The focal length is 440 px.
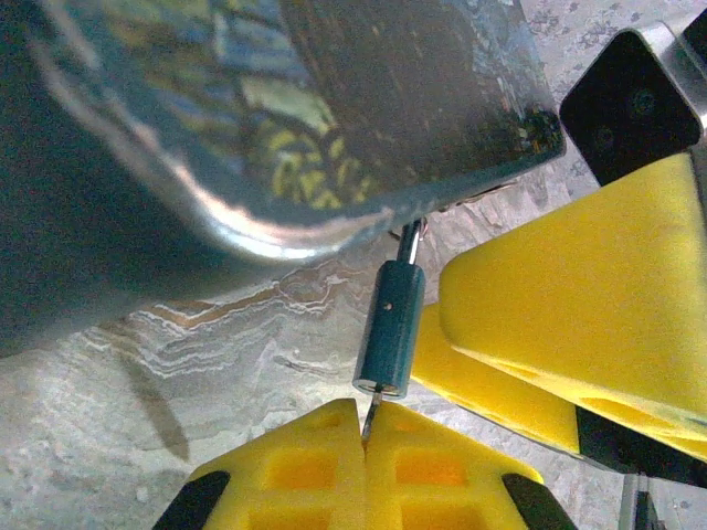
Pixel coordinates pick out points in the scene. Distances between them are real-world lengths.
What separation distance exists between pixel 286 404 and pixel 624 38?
145 mm

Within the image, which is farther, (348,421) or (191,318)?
(191,318)

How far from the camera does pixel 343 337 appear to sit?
14.6cm

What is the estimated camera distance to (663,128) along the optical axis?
5.01 inches

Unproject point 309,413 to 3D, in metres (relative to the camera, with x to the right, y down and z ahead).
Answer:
(-0.010, 0.029, 0.084)

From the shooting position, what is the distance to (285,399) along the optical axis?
120mm

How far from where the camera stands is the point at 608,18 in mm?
619

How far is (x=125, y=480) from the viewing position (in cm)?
8.4

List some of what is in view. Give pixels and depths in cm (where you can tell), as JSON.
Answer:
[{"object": "painted tin", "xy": [333, 123]}, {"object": "thin key", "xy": [372, 412]}, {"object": "small teal padlock", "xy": [389, 320], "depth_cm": 9.4}]

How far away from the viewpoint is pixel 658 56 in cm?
12.1

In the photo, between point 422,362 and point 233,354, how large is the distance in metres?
0.054

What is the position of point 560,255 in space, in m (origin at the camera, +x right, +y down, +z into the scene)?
(0.030, -0.002, 0.065)

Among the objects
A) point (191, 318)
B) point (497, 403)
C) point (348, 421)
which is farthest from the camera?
point (497, 403)

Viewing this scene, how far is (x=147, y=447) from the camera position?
0.088 metres

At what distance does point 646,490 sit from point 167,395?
578 mm

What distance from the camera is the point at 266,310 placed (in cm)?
12.3

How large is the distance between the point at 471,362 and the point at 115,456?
0.094 metres

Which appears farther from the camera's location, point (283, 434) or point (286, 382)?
point (286, 382)
